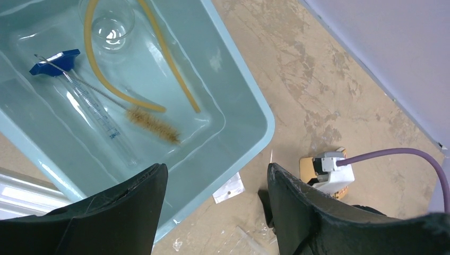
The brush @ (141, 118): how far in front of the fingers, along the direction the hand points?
159 mm along the approach axis.
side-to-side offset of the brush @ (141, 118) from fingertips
Looks like 121 mm left.
